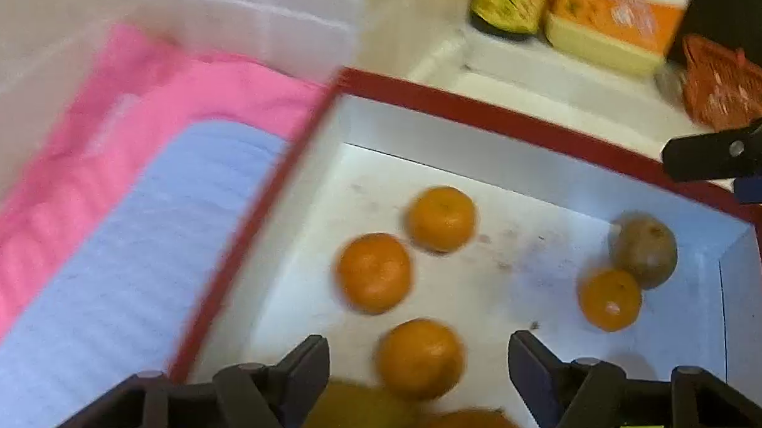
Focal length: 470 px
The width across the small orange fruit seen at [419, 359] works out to 4.3 centimetres.
